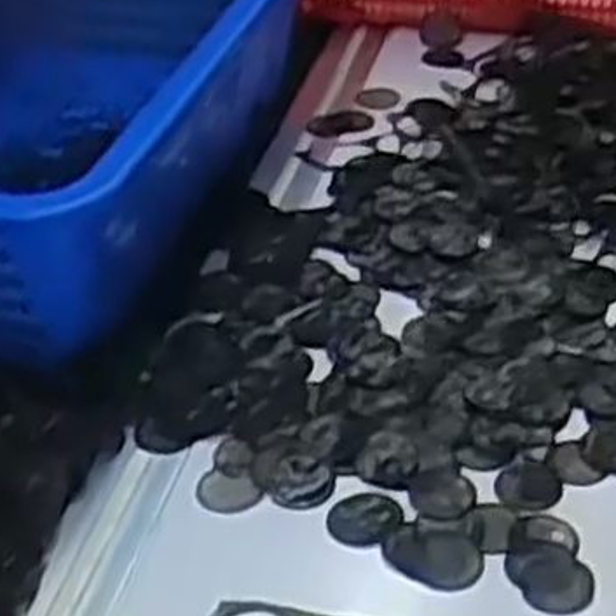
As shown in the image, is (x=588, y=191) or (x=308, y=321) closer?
(x=308, y=321)

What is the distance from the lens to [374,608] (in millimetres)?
499

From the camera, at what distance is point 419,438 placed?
569 millimetres

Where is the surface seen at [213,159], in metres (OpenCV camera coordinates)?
(-0.053, -0.084, 0.759)

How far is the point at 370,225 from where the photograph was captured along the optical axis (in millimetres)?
710

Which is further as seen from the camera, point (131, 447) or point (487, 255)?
point (487, 255)

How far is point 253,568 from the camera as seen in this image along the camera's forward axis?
0.52 meters

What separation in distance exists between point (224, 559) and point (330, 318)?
0.526 ft

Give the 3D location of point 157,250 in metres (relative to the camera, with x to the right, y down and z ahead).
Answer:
(-0.076, -0.029, 0.685)

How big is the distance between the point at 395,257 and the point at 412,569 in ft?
0.69

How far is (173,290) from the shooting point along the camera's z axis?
670 mm

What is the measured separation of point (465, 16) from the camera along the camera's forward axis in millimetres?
894

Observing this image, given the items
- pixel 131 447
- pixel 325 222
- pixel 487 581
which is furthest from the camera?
pixel 325 222

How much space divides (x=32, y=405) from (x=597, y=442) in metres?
0.24

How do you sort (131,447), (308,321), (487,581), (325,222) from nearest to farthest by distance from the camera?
1. (487,581)
2. (131,447)
3. (308,321)
4. (325,222)

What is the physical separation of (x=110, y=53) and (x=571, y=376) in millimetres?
413

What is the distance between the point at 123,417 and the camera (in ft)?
1.95

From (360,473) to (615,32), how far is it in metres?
0.45

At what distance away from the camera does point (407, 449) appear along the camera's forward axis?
22.18 inches

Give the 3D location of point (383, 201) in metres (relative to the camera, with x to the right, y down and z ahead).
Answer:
(0.041, -0.058, 0.726)

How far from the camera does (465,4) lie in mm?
888

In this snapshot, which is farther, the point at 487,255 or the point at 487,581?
the point at 487,255

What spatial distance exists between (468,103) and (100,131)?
0.729 ft
